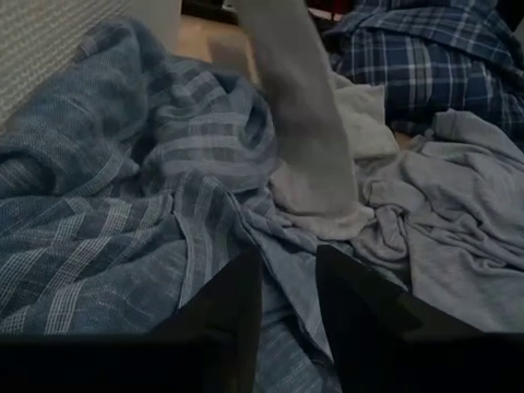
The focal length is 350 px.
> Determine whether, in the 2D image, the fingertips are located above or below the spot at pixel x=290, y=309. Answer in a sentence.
The fingertips appear above the spot at pixel x=290, y=309 in the 2D image.
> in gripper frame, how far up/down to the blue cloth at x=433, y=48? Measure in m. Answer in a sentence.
The up/down offset of the blue cloth at x=433, y=48 from the tool axis, in gripper coordinates, is 0.082 m up.
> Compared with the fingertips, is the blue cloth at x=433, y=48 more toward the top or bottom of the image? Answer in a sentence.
The blue cloth at x=433, y=48 is nearer the top of the image than the fingertips.
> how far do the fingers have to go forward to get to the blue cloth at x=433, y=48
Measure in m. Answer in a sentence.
Only counting the approach direction, the blue cloth at x=433, y=48 is forward of the fingertip plane by 0.353 m.
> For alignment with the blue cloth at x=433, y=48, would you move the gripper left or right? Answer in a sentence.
For alignment with the blue cloth at x=433, y=48, the direction of travel is right.
